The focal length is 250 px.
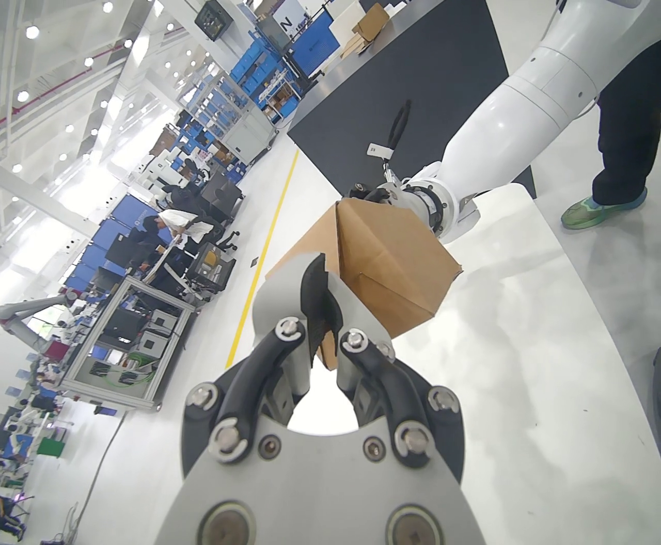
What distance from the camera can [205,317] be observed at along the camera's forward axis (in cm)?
289.9

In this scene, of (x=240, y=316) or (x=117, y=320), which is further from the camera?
(x=117, y=320)

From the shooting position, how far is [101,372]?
2260mm

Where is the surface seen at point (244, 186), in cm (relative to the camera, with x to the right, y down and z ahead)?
(-163.9, -188.3, 514.6)

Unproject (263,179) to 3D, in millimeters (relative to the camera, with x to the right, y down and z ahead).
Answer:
(-1074, -1756, 4471)

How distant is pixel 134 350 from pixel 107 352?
0.665 meters

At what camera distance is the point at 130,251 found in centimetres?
268.6

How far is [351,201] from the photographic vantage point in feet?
0.479

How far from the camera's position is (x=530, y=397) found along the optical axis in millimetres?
295

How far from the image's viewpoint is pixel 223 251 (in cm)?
323.4

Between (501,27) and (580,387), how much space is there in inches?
128.16

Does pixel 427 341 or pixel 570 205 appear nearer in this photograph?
pixel 427 341

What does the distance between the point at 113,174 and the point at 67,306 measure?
4.500 m

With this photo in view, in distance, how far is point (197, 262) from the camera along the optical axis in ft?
9.452

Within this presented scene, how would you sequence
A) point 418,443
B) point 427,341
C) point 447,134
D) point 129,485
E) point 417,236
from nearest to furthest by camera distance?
point 418,443
point 417,236
point 427,341
point 447,134
point 129,485

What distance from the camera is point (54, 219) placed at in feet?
14.691

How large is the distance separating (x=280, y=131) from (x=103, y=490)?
662.5 cm
